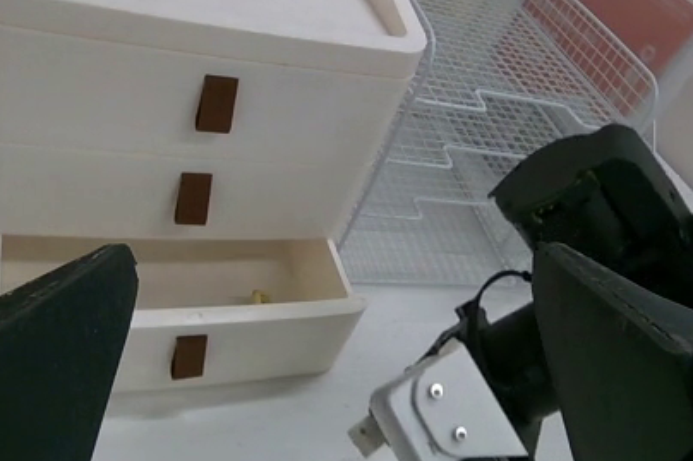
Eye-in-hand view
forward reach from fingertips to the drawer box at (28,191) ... 17.5 cm
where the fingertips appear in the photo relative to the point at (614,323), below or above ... above
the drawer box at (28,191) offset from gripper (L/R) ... 19.5 cm left
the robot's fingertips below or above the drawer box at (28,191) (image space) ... below
